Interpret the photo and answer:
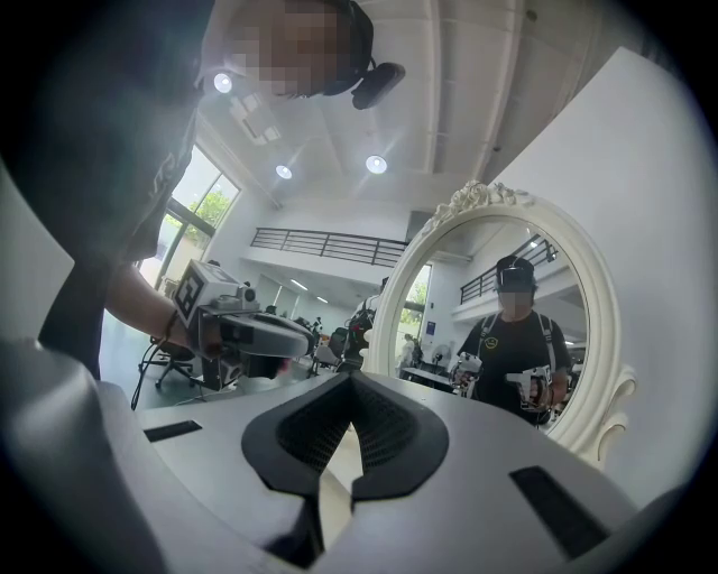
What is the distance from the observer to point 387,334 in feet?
1.62

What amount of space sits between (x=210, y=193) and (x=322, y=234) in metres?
3.33

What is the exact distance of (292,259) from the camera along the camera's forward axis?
13.137 feet

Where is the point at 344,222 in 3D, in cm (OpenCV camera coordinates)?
(-31.3, -164.8, 404.1)

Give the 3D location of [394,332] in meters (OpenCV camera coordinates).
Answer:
(0.112, 0.134, 0.500)

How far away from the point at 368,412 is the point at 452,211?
1.683 ft

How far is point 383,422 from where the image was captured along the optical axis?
0.247 ft

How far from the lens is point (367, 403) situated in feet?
0.28

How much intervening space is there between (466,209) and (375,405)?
493 millimetres

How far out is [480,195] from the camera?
33.4 centimetres

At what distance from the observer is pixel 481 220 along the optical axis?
0.36 meters

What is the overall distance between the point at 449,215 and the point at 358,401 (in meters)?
0.51

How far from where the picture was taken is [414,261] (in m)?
0.52

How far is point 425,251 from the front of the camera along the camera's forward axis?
19.87 inches

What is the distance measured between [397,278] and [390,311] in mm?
105

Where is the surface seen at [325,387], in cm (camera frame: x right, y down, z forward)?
(-1.8, 5.6, 8.8)

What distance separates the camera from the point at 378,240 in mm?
3841
